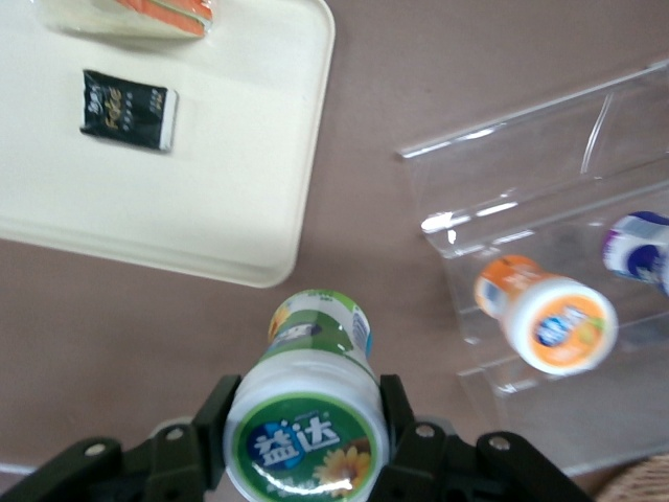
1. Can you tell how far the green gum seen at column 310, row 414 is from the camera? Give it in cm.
Somewhere near 12.4 cm.
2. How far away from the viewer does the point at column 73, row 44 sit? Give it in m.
0.357 m, roughly.
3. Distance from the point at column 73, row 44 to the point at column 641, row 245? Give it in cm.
Straight line: 48.1 cm.
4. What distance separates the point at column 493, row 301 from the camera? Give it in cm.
Roughly 26.4 cm.
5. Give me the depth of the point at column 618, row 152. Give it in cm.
Roughly 36.9 cm from the viewpoint.
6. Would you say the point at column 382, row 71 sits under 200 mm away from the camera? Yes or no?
no
